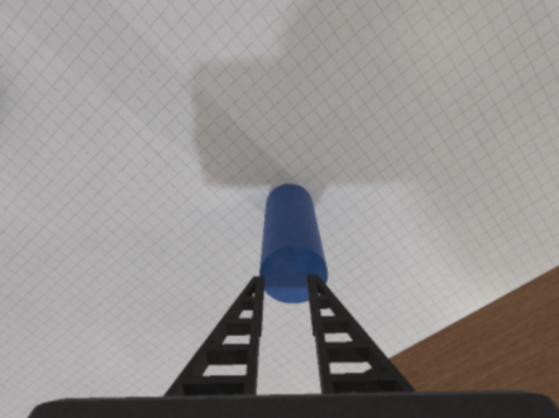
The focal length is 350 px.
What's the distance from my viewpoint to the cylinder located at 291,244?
0.167 m

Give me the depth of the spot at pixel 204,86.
0.220 m

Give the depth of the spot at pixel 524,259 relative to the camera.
0.269 m

